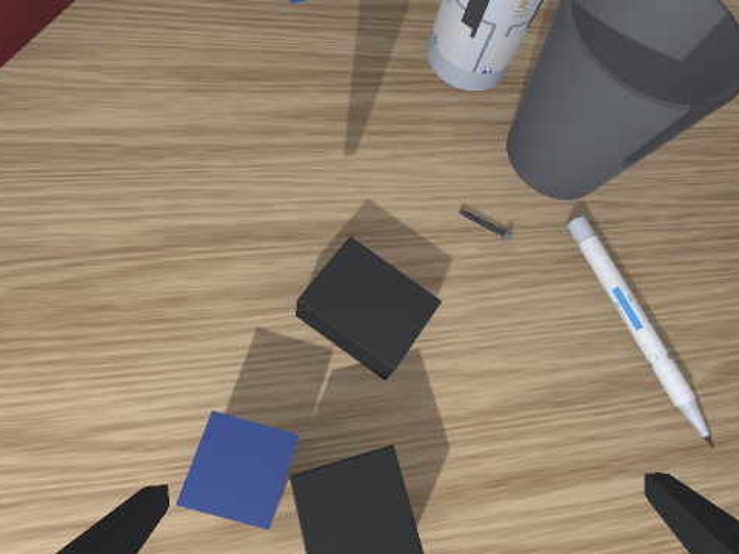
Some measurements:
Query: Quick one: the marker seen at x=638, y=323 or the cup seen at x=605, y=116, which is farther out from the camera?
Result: The marker.
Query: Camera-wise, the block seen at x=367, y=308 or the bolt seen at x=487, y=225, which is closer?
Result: The block.
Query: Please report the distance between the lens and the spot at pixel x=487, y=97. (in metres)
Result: 0.323 metres.
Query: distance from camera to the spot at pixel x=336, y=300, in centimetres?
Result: 23.6 centimetres.
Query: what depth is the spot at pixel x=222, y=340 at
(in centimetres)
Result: 24.6 centimetres.
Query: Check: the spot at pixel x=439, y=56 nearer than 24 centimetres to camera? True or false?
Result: False.
